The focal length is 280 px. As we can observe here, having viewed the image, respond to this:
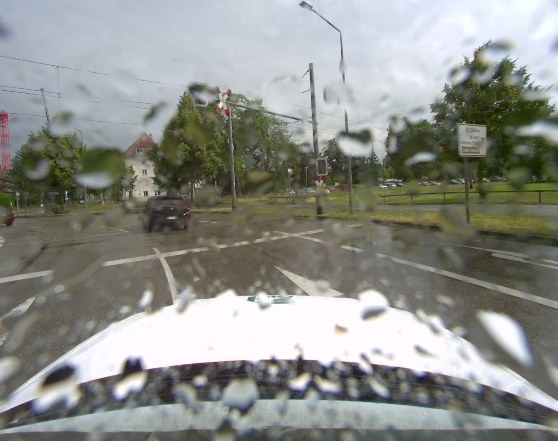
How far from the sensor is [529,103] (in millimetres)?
15488

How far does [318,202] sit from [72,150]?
31130 millimetres

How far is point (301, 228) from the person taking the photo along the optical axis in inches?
433

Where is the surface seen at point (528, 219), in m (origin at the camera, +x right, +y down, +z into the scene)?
(8.75, -0.09, 10.36)

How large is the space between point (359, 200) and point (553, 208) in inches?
652

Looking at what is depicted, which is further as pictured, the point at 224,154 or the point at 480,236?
the point at 224,154

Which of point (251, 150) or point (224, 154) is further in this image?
point (251, 150)

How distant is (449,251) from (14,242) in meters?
14.7

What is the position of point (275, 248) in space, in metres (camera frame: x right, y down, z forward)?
(-0.12, 0.70, 7.50)

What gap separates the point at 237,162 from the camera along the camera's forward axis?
29755 mm

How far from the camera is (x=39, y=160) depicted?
30032 millimetres

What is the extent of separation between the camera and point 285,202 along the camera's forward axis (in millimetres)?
29792

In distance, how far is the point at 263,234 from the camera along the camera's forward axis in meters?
10.2

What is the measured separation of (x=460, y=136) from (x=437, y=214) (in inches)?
162

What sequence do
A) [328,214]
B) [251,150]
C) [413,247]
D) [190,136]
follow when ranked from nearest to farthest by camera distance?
[413,247] → [328,214] → [190,136] → [251,150]

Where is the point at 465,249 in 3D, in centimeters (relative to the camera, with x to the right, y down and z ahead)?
(422, 62, 672)

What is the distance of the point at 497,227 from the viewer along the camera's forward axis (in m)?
8.66

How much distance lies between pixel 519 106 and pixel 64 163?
138ft

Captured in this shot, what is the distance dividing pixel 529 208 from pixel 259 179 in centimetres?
3419

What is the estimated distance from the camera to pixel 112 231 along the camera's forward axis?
1277 cm

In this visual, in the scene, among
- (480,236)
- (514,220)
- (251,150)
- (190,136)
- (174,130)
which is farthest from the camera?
(251,150)

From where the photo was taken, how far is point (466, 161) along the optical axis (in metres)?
19.7

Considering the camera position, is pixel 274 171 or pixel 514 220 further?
pixel 274 171
